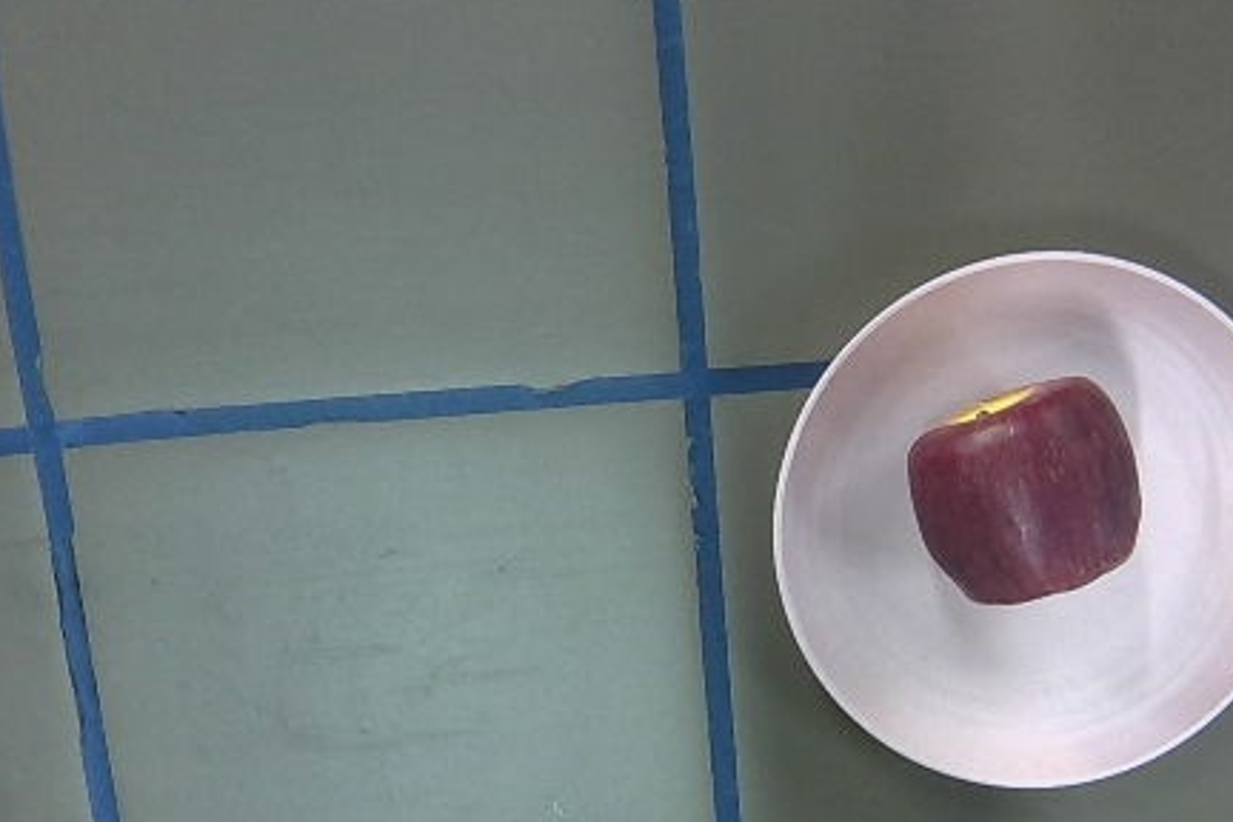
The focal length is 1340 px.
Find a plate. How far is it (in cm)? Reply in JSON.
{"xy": [1074, 686], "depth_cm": 51.9}
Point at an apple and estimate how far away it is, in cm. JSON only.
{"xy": [1023, 480], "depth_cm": 42.5}
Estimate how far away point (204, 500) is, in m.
0.495
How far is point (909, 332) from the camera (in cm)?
47.4
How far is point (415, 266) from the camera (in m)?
0.483
